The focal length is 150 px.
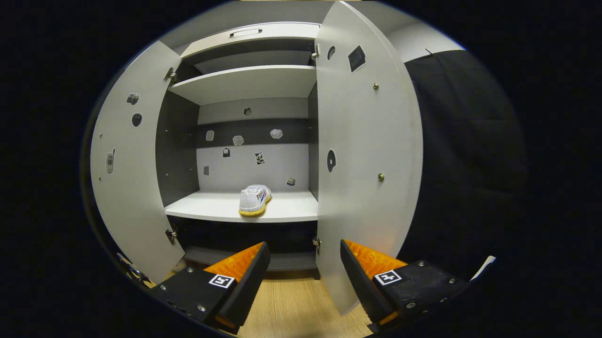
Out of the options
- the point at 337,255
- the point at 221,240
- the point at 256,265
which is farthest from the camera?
the point at 221,240

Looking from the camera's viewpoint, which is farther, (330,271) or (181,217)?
(181,217)

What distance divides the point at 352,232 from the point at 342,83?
9.96 inches

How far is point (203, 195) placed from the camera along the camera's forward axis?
500 millimetres

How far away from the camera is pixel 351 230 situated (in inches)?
7.54

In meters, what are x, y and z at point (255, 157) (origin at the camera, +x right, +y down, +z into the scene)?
(-0.193, -0.070, 0.597)

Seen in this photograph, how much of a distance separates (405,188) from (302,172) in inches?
21.43

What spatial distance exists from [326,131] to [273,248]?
472mm

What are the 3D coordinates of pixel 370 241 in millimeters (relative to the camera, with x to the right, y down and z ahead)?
(80, 91, 143)

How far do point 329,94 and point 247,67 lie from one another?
309mm

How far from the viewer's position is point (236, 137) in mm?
569

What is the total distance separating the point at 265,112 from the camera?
57.5cm

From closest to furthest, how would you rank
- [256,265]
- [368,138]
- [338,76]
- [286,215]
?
[256,265]
[368,138]
[338,76]
[286,215]

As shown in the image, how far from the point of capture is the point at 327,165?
0.941 ft

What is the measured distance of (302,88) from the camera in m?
0.50

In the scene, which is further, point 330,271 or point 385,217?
point 330,271

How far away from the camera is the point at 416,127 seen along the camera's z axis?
3.26 inches

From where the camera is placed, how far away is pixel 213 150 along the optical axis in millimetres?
557

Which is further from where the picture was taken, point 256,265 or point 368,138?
point 368,138

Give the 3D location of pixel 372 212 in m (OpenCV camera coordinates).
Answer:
(0.078, 0.049, 0.146)

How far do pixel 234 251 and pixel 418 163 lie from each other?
0.57 meters

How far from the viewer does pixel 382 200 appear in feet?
0.43

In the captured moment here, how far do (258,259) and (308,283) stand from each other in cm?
49.4
